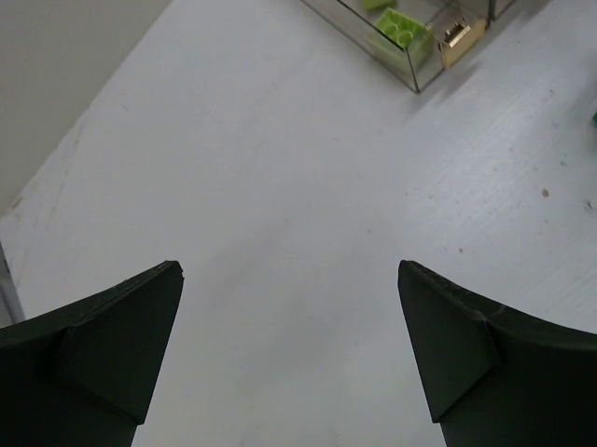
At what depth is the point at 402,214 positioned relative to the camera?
301 mm

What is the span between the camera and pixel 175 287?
147mm

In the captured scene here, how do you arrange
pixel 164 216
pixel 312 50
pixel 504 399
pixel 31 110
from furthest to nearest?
pixel 31 110 > pixel 164 216 > pixel 312 50 > pixel 504 399

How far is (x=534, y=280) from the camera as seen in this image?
254 millimetres

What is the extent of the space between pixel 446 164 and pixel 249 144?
19.6 centimetres

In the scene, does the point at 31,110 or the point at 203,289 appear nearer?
the point at 203,289

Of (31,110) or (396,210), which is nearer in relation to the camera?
(396,210)

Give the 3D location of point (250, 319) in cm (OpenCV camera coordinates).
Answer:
(-4.8, 8.6, 34.3)

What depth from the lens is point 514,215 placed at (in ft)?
0.875

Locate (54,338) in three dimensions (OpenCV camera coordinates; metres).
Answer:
(-0.052, 0.023, 0.076)

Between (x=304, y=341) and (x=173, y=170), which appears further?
(x=173, y=170)

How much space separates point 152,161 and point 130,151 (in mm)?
46

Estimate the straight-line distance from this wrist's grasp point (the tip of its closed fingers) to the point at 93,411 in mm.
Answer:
81

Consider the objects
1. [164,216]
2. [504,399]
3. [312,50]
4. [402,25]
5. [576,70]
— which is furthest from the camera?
[164,216]

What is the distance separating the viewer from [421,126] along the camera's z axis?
0.309 metres

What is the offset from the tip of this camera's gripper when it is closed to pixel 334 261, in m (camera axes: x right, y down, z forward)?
(0.035, 0.012, 0.169)

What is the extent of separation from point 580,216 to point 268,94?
0.296 meters

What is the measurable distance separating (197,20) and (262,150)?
21.8cm

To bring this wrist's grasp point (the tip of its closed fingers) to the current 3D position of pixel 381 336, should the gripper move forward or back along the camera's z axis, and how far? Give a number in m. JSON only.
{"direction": "forward", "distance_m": 0.141}

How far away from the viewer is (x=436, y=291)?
10.8 centimetres

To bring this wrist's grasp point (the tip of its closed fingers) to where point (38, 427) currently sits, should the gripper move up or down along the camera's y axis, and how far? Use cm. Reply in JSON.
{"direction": "down", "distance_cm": 2.4}

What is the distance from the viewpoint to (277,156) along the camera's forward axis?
1.194 ft

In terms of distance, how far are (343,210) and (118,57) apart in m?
0.398

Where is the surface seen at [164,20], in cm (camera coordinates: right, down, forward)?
(-18.1, -27.8, 48.0)

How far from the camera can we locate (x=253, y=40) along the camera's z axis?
407 mm

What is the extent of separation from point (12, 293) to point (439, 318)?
2.010ft

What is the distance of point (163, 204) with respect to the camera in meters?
0.417
